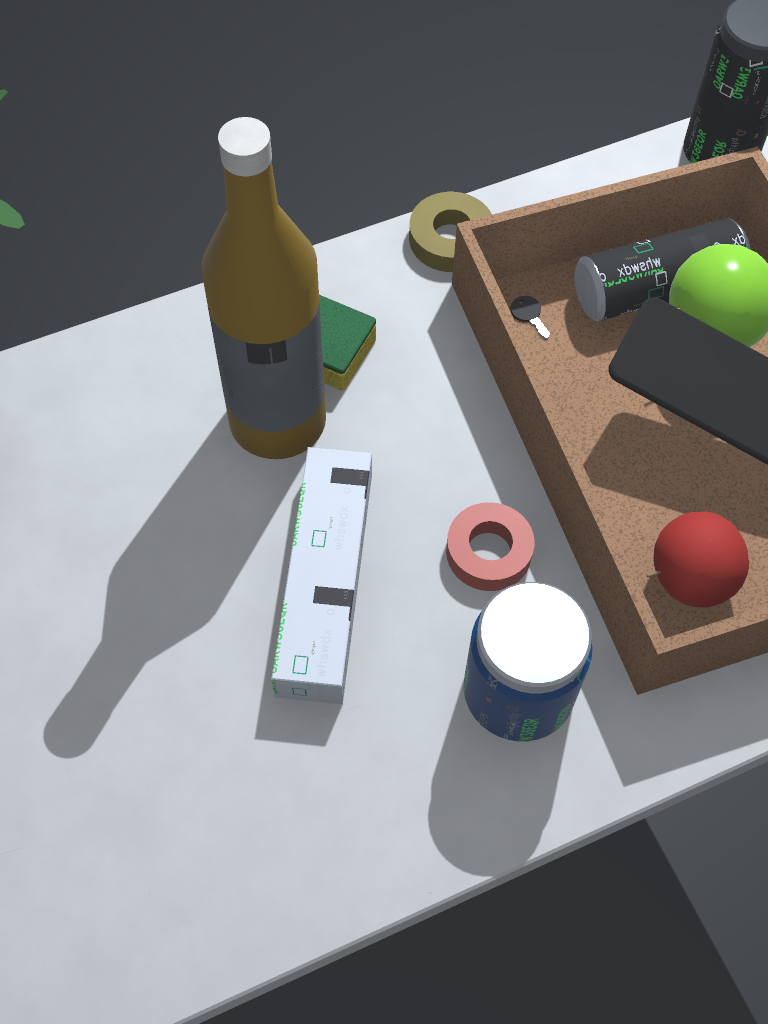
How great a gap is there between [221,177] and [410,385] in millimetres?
1159

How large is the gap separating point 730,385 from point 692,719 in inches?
9.70

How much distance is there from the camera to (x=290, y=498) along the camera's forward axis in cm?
98.0

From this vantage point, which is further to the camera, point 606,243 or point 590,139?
point 590,139

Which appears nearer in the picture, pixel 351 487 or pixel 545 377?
pixel 351 487

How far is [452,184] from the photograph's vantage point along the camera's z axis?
206.5 cm

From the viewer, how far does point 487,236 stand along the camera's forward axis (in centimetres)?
102.4

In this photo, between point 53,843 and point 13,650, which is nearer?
point 53,843

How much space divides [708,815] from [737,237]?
2.675 ft

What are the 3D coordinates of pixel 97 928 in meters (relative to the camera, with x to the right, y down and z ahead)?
(-0.183, 0.266, 0.829)

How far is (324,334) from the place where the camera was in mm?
1016

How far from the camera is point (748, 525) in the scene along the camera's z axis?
0.97 m

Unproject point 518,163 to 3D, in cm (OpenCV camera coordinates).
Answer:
(21.6, -56.1, 208.7)

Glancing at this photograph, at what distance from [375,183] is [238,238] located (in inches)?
51.66

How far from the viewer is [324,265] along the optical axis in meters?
1.09

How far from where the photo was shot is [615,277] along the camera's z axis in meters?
1.01

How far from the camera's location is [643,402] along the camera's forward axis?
1020 mm
